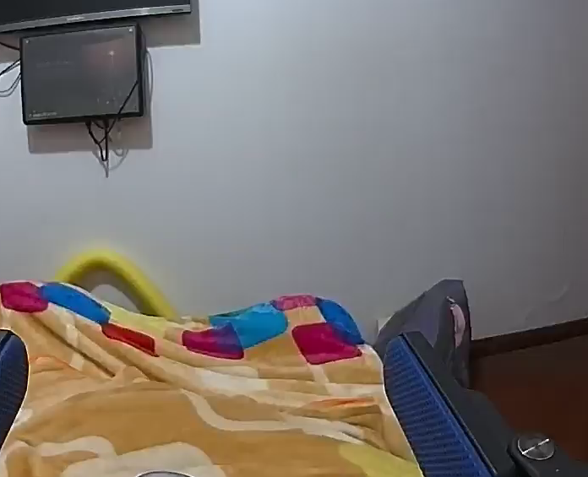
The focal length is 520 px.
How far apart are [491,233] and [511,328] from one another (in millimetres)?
429

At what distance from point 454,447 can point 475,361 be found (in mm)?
2026

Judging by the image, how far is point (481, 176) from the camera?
1.82m

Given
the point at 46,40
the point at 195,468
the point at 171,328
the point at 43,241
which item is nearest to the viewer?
the point at 195,468

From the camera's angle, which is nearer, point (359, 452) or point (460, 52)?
point (359, 452)

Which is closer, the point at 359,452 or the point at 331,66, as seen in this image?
the point at 359,452

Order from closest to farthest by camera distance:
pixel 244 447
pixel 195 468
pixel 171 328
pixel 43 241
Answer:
pixel 195 468
pixel 244 447
pixel 171 328
pixel 43 241

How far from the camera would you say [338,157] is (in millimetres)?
1709

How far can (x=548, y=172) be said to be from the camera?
1868 millimetres

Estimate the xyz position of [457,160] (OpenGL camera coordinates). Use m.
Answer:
(0.588, 0.265, -1.787)

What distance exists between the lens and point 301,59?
161.9 centimetres

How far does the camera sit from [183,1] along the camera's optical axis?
1.46 metres

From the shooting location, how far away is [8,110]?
1491mm

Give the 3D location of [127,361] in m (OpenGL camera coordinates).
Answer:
(-0.273, -0.211, -0.833)

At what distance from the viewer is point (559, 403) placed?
1.61 metres

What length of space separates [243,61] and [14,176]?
850mm

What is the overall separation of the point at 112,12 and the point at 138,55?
163 millimetres

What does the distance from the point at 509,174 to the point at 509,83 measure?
1.094 feet

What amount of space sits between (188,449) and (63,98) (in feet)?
4.15

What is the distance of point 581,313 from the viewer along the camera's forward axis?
2.06 meters

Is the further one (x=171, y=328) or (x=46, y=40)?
(x=46, y=40)

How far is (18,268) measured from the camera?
1608 mm

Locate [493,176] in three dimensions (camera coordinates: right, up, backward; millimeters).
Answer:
(745, 213, -1826)
